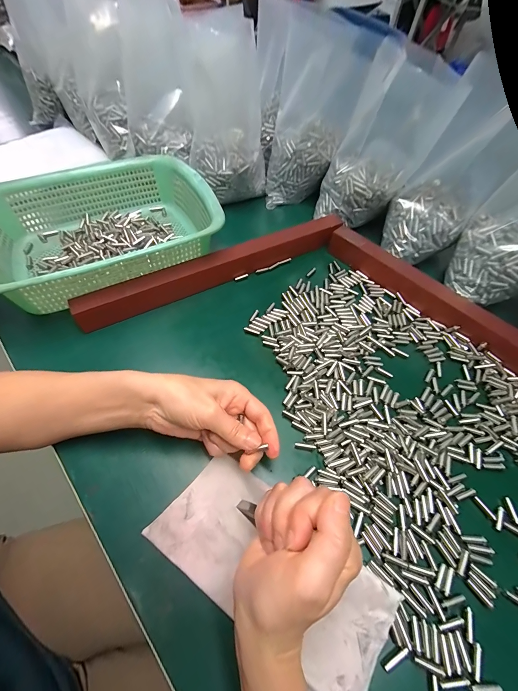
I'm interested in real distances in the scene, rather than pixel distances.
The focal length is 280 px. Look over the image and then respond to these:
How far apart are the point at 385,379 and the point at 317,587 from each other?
23.7 cm

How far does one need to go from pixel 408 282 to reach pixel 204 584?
407 millimetres

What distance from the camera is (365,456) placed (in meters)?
0.283

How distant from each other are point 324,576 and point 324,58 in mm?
529

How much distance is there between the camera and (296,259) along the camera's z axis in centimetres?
44.5

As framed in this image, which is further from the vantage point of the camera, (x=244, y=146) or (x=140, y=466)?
(x=244, y=146)

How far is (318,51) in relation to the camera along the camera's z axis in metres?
0.373

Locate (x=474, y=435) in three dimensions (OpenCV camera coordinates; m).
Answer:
(0.223, 0.093, 0.302)

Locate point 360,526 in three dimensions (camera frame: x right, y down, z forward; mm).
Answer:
(87, 157, 250)

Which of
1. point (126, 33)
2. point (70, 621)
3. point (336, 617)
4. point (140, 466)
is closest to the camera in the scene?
point (336, 617)

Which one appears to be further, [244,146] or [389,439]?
[244,146]

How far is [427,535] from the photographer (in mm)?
250

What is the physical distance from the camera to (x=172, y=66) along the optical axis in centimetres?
44.7

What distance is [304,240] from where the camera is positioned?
429 mm

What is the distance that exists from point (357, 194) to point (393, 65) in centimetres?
14.4

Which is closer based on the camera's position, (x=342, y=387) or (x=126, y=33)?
(x=342, y=387)

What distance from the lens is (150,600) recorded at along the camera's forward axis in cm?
21.7

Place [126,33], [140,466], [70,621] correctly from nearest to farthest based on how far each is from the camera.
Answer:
[140,466] → [70,621] → [126,33]

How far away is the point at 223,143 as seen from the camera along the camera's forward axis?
0.470 metres

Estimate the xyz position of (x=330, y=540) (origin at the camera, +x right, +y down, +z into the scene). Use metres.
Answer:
(0.038, 0.106, 0.156)

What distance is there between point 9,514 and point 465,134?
0.914 metres

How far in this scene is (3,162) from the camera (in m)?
0.542

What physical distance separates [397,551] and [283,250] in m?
0.371
